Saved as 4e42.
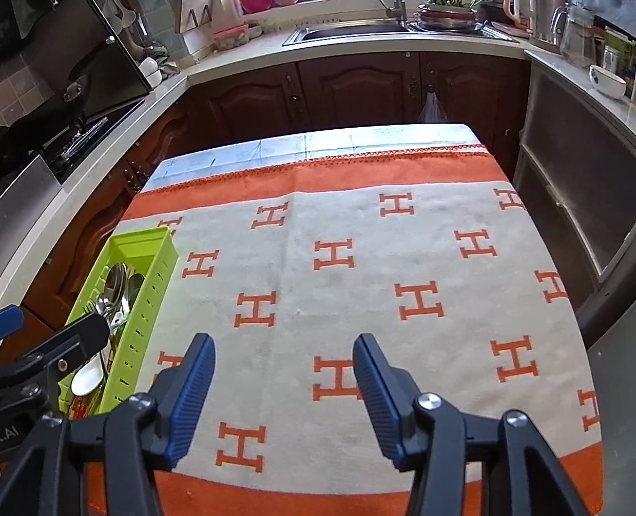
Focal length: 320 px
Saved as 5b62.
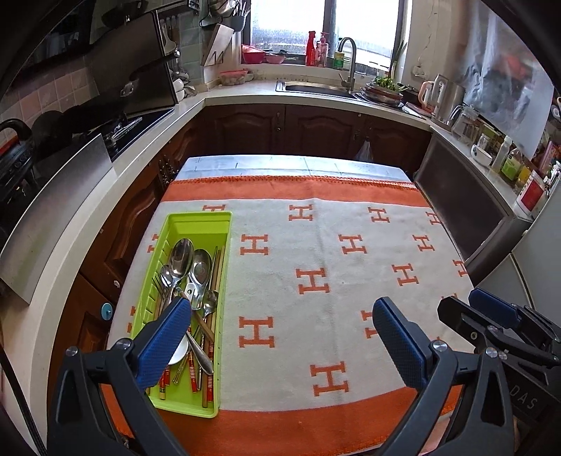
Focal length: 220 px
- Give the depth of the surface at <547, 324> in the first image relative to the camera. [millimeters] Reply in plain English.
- I'd estimate 262 mm.
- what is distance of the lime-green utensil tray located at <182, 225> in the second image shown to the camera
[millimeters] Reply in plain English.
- That's 354 mm.
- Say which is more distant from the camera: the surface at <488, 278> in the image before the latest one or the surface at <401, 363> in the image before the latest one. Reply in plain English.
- I think the surface at <488, 278> in the image before the latest one.
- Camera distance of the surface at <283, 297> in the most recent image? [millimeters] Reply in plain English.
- Around 301 mm.
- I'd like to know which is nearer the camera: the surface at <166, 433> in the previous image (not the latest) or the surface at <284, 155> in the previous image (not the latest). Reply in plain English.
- The surface at <166, 433> in the previous image (not the latest) is closer.
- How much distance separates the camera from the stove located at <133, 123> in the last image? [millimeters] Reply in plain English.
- It's 535 mm away.
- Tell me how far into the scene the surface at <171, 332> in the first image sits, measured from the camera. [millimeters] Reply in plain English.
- Roughly 326 mm.
